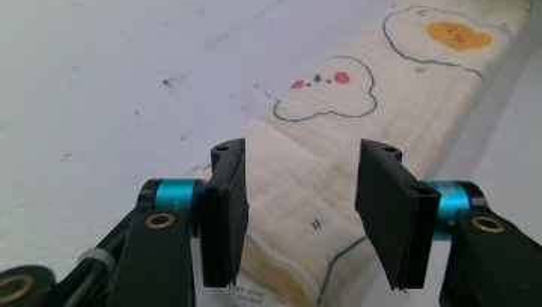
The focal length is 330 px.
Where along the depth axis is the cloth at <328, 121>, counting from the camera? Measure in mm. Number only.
148
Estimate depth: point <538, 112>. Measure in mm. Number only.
196
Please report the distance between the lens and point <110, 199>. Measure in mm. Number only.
148
